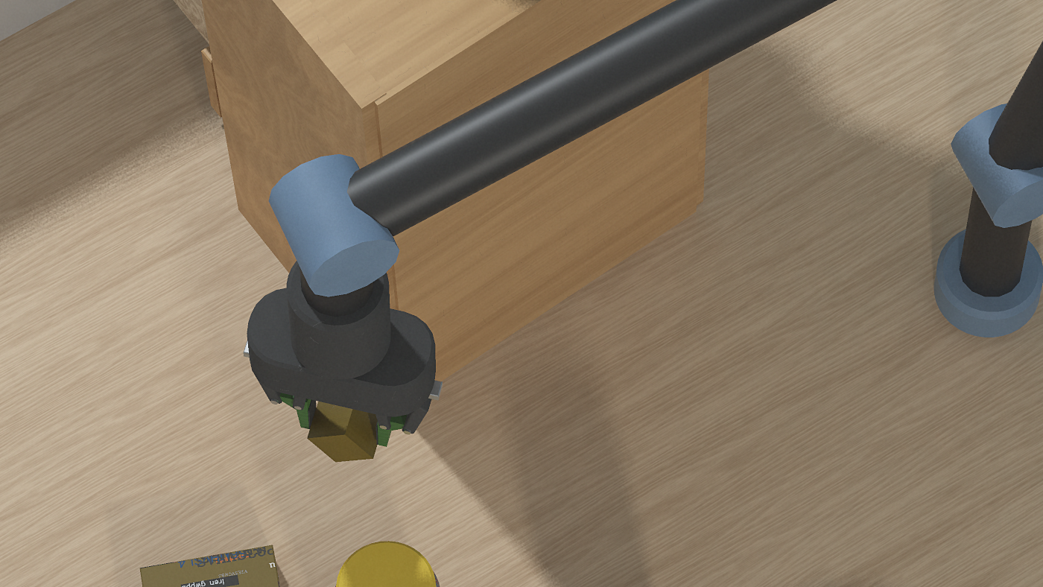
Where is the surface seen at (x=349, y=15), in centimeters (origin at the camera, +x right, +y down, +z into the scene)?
(-10.2, -16.5, 240.8)

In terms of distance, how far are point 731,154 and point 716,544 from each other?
0.966ft

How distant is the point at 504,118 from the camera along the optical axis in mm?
2271

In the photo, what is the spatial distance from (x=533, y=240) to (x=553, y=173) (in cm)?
7.6

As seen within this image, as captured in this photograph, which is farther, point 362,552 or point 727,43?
point 362,552

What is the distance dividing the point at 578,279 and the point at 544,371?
6.8 cm

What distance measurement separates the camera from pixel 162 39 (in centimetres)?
288.1

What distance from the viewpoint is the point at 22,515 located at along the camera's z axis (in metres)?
2.719

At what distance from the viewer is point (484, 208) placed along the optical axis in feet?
8.483

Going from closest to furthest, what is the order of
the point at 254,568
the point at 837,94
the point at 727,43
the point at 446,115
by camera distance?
the point at 727,43, the point at 446,115, the point at 254,568, the point at 837,94

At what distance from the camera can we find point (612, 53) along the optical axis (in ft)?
7.440

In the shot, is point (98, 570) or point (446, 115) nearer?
point (446, 115)

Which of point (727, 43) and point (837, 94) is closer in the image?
point (727, 43)

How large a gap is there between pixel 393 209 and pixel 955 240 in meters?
0.605

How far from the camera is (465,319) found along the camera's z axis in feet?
8.869

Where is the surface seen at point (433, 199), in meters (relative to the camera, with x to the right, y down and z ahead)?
(-0.049, -0.053, 2.278)

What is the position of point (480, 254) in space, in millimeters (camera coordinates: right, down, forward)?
(-26, -25, 2637)

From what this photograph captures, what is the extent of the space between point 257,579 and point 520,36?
44.9cm

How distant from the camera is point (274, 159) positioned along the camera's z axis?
2.641 meters

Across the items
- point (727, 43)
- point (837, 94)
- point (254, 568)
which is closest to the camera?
point (727, 43)

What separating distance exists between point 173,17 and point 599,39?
0.488 metres

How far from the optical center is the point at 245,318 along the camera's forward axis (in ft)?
9.124

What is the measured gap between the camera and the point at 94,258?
9.199 ft
